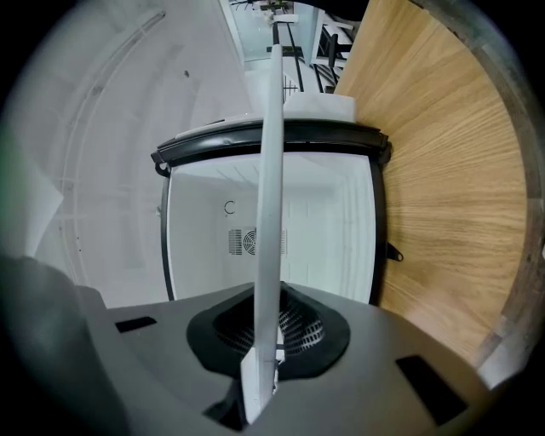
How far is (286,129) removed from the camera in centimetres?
17.8

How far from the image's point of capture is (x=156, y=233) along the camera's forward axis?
6.154 feet

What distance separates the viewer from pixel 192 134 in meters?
0.184

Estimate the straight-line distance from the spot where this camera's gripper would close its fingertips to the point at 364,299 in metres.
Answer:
0.230

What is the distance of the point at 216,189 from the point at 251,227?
0.159 meters

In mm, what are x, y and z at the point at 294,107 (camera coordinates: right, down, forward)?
(33, -182, 173)

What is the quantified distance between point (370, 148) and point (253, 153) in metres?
0.210

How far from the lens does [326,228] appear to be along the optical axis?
381 mm

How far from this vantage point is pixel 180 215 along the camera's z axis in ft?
0.829

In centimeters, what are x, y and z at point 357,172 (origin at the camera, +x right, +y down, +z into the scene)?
(16.5, -9.1, 22.3)

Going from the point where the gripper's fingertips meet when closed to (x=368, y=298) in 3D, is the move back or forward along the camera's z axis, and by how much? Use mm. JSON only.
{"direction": "forward", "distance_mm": 84}

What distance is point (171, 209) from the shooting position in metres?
0.231

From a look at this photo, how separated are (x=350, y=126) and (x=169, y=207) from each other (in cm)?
36.8

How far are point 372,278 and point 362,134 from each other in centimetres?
25.0

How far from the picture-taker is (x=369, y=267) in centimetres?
19.9

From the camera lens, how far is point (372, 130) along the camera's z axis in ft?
0.526

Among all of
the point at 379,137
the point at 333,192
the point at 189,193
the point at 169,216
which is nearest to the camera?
the point at 379,137

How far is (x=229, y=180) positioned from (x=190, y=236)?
16.7 centimetres

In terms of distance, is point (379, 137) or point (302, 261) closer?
point (379, 137)

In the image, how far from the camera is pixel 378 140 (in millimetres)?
166

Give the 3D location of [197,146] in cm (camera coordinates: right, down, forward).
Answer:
(-13.2, -12.7, 19.0)

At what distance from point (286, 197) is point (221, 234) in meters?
0.245

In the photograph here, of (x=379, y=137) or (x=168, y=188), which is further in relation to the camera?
(x=168, y=188)

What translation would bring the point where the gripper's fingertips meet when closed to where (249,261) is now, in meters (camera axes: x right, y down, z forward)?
(-0.071, 0.089, 0.300)

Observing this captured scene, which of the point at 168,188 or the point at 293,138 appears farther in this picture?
the point at 168,188

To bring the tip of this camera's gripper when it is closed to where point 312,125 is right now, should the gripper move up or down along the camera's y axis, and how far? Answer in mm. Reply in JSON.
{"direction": "up", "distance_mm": 197}

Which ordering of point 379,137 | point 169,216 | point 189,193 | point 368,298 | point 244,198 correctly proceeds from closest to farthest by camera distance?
point 379,137
point 368,298
point 169,216
point 189,193
point 244,198
